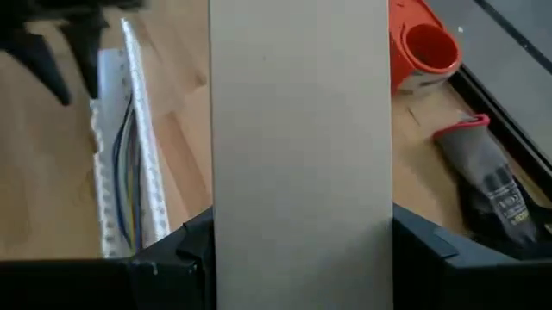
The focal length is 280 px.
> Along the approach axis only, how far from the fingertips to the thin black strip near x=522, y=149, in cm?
~23.7 centimeters.
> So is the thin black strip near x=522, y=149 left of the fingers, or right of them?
Right.
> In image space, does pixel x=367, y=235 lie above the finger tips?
No.
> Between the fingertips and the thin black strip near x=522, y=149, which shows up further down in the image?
The fingertips.
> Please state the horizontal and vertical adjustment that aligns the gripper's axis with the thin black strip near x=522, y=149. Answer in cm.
30.2 centimeters right, then 6.0 centimeters down.
